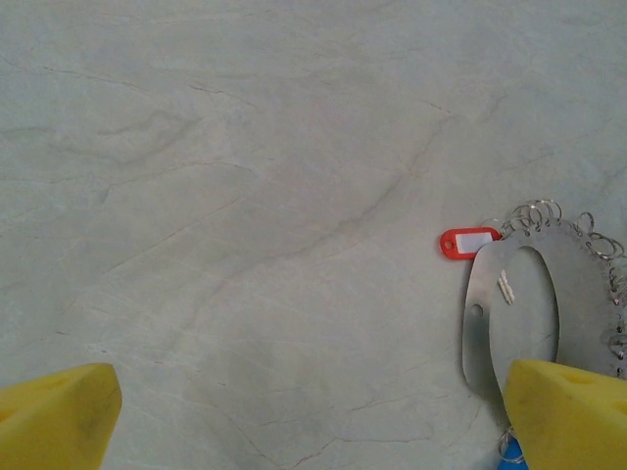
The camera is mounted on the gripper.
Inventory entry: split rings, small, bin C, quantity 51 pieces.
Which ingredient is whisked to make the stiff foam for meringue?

Egg whites

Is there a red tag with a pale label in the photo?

Yes, there is

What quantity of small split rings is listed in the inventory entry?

The entry lists 51 pieces.

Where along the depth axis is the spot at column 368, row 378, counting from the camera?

24.2 centimeters

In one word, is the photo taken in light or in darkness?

Light

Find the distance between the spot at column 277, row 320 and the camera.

24.4 centimeters

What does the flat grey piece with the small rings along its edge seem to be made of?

Shiny metal

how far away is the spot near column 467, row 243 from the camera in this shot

27.8 centimeters

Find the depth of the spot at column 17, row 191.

24.4 centimeters

